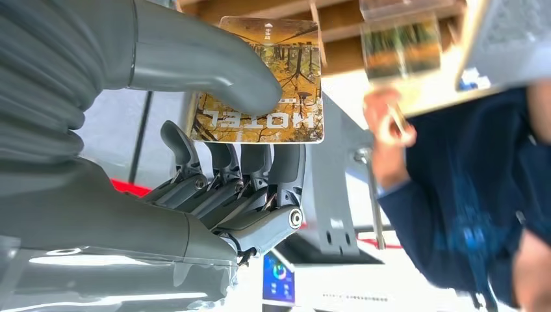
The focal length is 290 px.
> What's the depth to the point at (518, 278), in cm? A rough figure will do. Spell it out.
sixty-one centimetres
